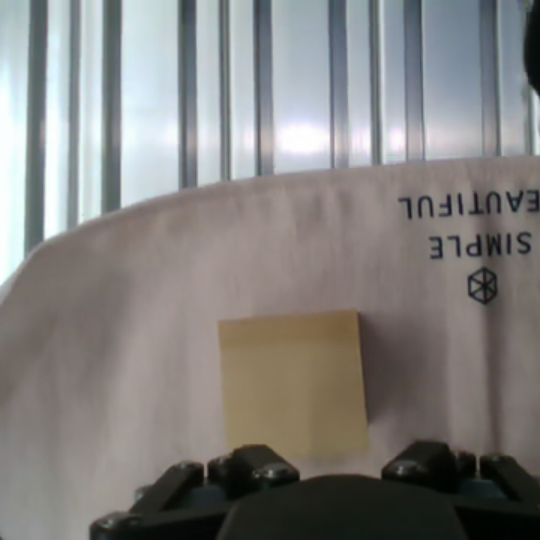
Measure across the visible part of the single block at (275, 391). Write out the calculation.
Real size ≈ 5.9 cm
Edge pixels: (223, 396), (364, 385)
Apparent size = √((364 − 223)² + (396 − 385)²) = 141 px
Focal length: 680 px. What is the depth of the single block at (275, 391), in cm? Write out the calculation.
Distance = focal length × real size ÷ apparent size = 680 × 5.9 ÷ 141 = 28.5 cm
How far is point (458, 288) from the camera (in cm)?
31.8
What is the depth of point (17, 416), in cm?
34.1
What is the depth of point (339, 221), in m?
0.323
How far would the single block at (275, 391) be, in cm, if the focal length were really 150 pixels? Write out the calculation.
Distance = focal length × real size ÷ apparent size = 150 × 5.9 ÷ 141 = 6.3 cm
